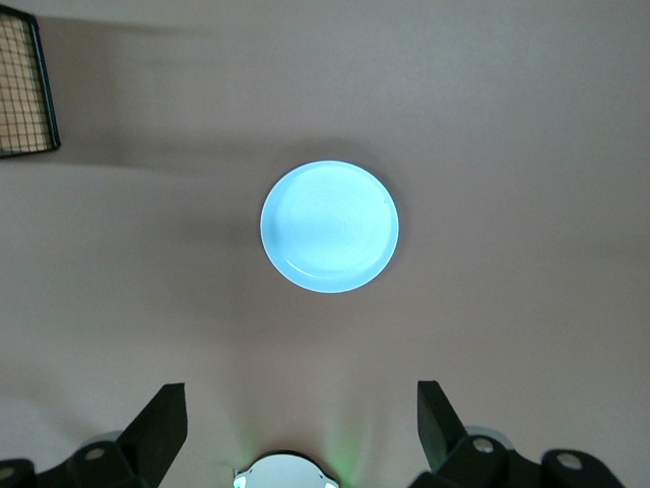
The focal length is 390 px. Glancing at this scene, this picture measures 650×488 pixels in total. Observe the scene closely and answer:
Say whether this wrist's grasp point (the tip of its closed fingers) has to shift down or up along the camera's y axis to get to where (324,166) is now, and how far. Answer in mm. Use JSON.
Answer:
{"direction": "up", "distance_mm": 162}

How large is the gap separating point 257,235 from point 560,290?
1.429 ft

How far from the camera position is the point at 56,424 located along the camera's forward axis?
687 mm

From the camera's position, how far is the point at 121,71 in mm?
483

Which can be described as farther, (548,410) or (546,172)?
(548,410)

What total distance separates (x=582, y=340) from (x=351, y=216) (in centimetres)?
39.4

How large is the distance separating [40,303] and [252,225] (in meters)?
0.366

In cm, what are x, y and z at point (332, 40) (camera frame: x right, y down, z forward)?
(0.6, -24.2, 46.0)

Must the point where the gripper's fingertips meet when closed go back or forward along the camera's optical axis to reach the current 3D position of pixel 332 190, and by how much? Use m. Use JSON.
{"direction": "forward", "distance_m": 0.357}

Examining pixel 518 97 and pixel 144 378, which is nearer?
pixel 518 97

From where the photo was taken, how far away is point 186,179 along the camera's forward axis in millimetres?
526

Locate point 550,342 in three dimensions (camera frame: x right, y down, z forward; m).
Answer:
(0.335, 0.145, 0.584)

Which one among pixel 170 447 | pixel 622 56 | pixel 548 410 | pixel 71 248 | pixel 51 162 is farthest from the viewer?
pixel 548 410

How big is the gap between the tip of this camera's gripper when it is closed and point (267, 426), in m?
0.568

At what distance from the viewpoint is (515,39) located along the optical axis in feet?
1.476

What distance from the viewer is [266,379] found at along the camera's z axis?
632mm

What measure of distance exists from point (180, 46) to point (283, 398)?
1.742 feet

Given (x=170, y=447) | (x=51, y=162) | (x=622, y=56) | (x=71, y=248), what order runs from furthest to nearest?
(x=71, y=248)
(x=51, y=162)
(x=622, y=56)
(x=170, y=447)

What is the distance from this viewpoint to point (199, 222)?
54.6 cm

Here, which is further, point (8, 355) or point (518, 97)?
point (8, 355)

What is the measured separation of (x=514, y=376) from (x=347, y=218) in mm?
365

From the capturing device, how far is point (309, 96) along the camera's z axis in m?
0.484

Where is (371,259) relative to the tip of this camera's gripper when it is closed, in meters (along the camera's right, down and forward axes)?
(0.072, -0.040, 0.387)

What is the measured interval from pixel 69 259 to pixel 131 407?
0.275 meters

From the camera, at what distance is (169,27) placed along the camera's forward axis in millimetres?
463

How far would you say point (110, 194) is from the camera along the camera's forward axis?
53.8cm

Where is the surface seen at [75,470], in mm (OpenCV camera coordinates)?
(-63, 56, 97)
